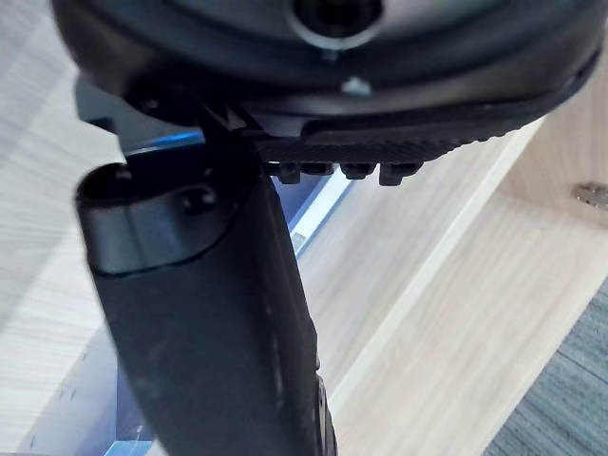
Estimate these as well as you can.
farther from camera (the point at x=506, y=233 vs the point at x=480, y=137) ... the point at x=506, y=233
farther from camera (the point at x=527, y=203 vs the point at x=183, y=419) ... the point at x=527, y=203
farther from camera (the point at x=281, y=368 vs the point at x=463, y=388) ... the point at x=463, y=388
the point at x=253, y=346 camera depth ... 5.7 cm
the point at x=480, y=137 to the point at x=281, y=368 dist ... 6.7 cm
